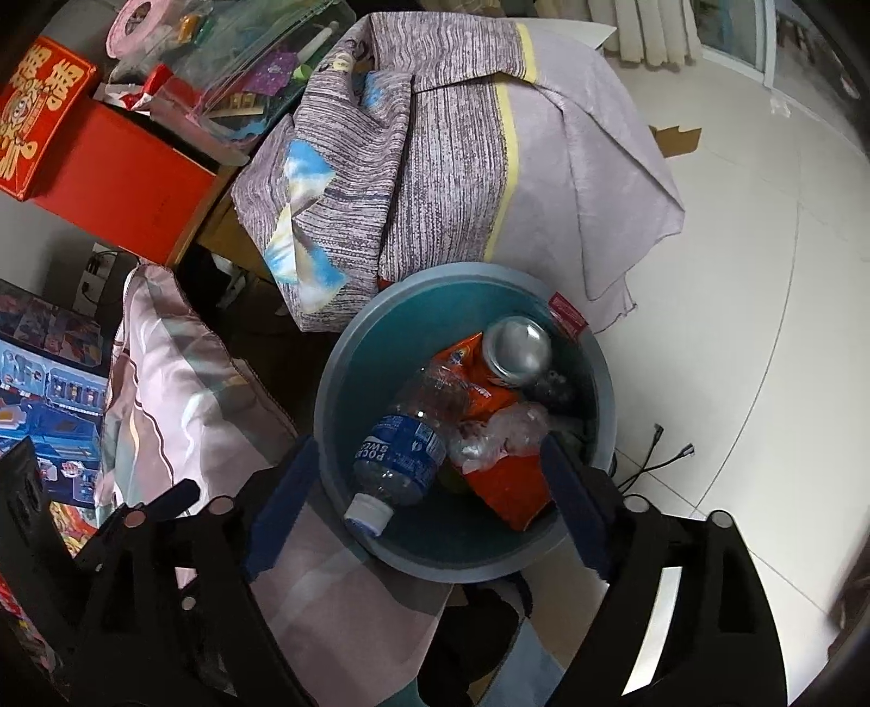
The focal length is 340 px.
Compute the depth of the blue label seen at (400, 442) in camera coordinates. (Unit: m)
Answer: 0.236 m
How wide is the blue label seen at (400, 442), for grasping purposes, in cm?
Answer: 5.8 cm
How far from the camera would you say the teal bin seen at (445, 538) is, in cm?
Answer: 24.1 cm
